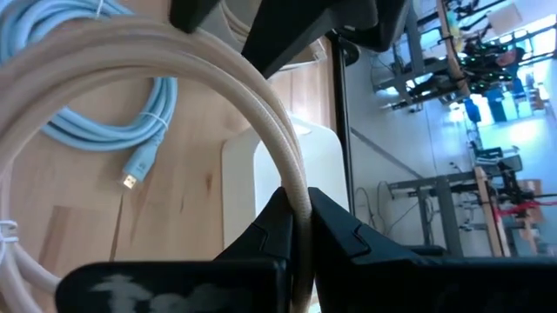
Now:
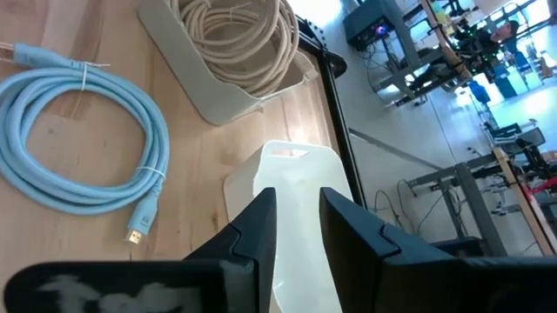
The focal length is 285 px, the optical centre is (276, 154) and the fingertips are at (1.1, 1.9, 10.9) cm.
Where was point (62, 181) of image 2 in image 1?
[65, 109]
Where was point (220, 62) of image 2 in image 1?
[240, 21]
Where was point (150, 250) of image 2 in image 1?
[142, 197]
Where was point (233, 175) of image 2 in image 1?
[233, 140]
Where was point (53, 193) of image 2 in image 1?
[53, 121]
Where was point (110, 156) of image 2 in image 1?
[115, 94]
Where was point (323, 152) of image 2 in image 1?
[325, 134]
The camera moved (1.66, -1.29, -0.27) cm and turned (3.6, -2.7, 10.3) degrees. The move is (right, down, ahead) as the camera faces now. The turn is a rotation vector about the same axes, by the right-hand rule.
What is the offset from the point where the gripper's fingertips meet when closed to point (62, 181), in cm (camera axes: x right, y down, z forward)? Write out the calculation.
Match in image 1: (65, 109)
Lens distortion: small
Corrected for the turn = (65, 109) rotated by (-3.6, 2.7, -10.3) degrees = (83, 164)
Parallax in x = 83 - 62 = 21 px
Pixels from centre = 83 - 276 = -193 px
Depth = (focal length * move right - pixels from centre * move ahead) / parallax = (285 * 1.66 - (-193) * (-0.27)) / 21 = (473.1 - 52.11) / 21 = 420.99 / 21 = 20.0 cm
Right of the camera ≈ -15.2 cm
Down from the camera ≈ 1.9 cm
Offset = (right, down, depth) - fingertips = (-15.2, 1.9, 20.0) - (1.1, 1.9, 10.9) = (-16.3, 0.0, 9.1) cm
Between the fingers? no
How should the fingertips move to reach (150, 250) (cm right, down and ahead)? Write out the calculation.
Match in image 1: (142, 197)
Lens distortion: small
Corrected for the turn = (142, 197) rotated by (-3.6, 2.7, -10.3) degrees = (168, 236)
Parallax in x = 168 - 150 = 18 px
Pixels from centre = 168 - 276 = -108 px
Depth = (focal length * move right - pixels from centre * move ahead) / parallax = (285 * 1.66 - (-108) * (-0.27)) / 18 = (473.1 - 29.16) / 18 = 443.94 / 18 = 24.7 cm
Right of the camera ≈ -11.1 cm
Down from the camera ≈ 8.4 cm
Offset = (right, down, depth) - fingertips = (-11.1, 8.4, 24.7) - (1.1, 1.9, 10.9) = (-12.2, 6.5, 13.8) cm
Between the fingers? no
